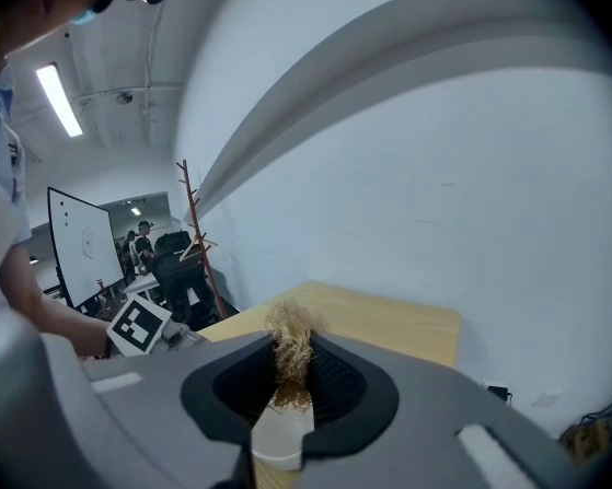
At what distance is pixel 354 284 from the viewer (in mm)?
595

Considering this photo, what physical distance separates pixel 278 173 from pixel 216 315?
171.1 cm

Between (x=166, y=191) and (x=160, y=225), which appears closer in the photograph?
(x=166, y=191)

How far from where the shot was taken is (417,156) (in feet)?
1.168

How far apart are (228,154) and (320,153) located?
1.923ft

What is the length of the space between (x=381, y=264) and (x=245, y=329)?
46.8cm

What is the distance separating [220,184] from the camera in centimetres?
122.2

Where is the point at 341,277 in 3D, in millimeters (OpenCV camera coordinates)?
(137, 128, 632)

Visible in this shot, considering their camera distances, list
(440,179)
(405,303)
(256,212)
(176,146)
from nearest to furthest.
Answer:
(440,179) → (405,303) → (256,212) → (176,146)

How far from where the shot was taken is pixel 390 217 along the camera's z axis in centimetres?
45.2

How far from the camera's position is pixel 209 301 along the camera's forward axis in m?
1.346

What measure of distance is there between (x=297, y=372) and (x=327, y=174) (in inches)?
22.80

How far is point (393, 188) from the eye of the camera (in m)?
0.424

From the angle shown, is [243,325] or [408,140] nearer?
[408,140]

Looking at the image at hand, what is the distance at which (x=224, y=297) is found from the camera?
2.088 m

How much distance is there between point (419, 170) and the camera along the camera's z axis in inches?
14.30

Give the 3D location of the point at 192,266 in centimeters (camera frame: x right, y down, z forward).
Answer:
(-97.8, 18.6, 122.8)

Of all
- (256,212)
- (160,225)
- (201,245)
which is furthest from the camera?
(160,225)

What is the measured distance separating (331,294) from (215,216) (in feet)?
4.685

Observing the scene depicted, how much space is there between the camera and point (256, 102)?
0.469 m

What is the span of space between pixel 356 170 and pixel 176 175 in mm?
2948

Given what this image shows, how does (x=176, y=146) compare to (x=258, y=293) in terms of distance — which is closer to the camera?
(x=258, y=293)

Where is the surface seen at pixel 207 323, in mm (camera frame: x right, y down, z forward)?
(-1068, 864, 1514)
